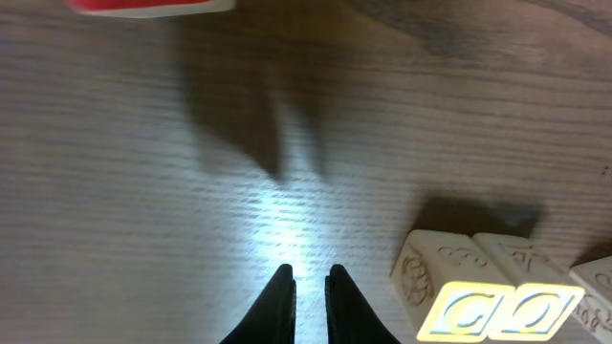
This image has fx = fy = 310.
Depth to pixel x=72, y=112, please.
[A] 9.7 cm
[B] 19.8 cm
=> [A] 9.7 cm
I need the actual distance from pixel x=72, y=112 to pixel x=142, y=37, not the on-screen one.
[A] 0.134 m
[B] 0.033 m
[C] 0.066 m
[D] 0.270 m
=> [B] 0.033 m
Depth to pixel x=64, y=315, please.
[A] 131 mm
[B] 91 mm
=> [A] 131 mm
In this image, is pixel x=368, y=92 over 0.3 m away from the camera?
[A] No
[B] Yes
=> [A] No
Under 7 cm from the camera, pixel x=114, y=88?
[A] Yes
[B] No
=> [B] No
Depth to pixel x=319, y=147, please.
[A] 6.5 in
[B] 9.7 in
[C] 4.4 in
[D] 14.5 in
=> [C] 4.4 in
